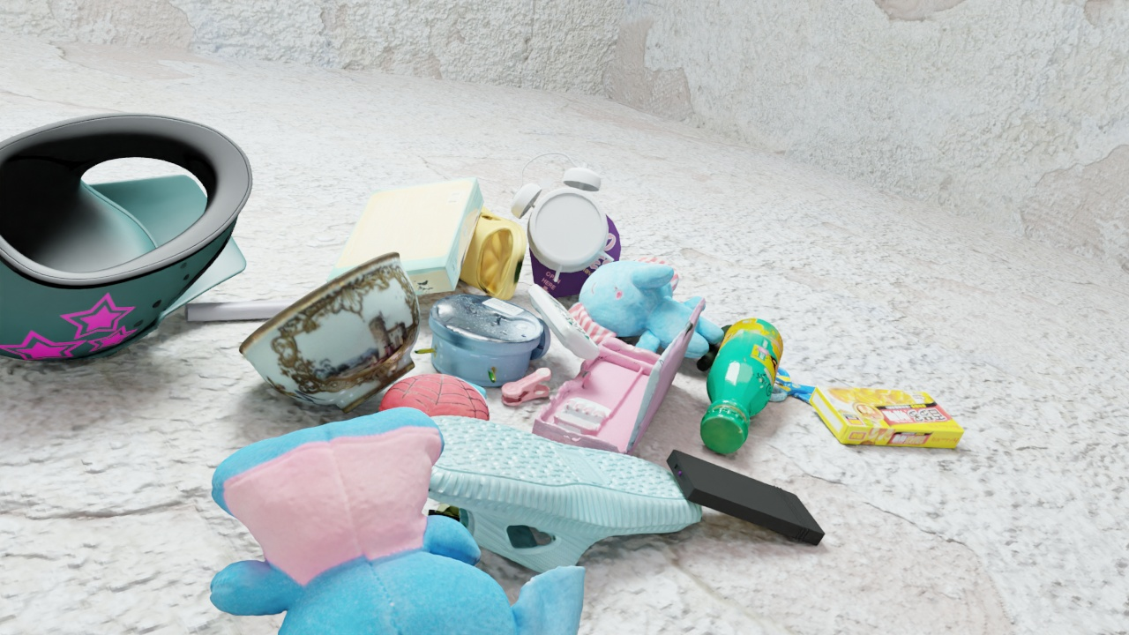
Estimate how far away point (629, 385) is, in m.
0.73
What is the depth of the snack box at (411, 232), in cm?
96.2
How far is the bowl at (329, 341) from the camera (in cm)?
70.2
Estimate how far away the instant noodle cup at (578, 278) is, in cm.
112.3
